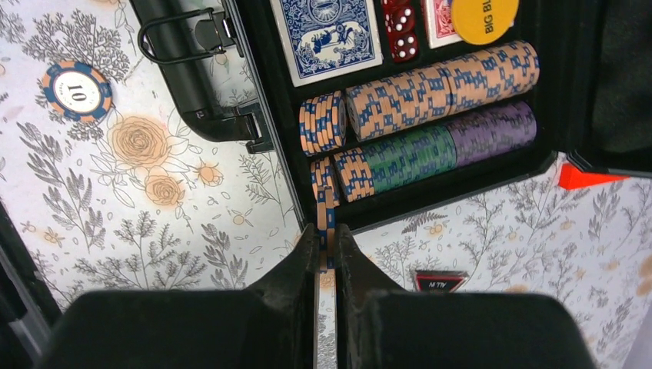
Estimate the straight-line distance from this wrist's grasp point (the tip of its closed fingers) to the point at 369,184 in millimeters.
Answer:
104

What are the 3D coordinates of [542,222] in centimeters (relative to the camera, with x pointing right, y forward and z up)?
(23.4, 36.3, -3.8)

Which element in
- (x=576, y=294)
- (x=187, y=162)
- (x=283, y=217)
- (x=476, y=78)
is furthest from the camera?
(x=576, y=294)

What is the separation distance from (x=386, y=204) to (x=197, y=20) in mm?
185

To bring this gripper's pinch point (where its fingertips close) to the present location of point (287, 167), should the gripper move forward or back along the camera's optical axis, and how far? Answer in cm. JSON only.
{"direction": "forward", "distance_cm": 7.6}

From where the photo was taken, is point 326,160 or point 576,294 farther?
point 576,294

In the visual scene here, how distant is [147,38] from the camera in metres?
0.203

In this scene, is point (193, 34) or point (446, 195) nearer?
point (193, 34)

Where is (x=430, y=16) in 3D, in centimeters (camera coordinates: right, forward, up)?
(6.9, 22.6, 11.8)

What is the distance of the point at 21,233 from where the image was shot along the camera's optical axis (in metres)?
0.259

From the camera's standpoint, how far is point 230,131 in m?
0.226

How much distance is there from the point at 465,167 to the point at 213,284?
0.815ft

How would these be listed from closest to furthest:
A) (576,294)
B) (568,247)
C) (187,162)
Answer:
(187,162) < (568,247) < (576,294)

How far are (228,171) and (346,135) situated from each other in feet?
0.327

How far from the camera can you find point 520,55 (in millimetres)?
233

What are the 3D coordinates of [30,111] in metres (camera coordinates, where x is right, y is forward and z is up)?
(-0.206, 0.226, 0.053)

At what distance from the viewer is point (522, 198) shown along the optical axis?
342 millimetres

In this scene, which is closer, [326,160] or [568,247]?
[326,160]

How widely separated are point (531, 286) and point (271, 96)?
0.387 meters

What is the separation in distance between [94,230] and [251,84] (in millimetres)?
175

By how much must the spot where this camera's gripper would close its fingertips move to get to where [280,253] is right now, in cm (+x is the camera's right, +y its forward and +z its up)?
(-4.5, 16.3, -4.3)

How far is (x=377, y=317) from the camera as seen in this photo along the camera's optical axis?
32 mm

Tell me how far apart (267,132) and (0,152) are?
193 millimetres

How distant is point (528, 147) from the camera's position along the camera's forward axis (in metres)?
0.269

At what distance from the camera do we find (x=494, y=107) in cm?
25.8

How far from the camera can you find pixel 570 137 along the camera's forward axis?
0.249 metres

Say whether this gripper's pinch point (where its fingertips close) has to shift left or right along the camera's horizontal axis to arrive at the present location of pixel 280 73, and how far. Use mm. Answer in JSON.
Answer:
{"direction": "left", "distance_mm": 30}
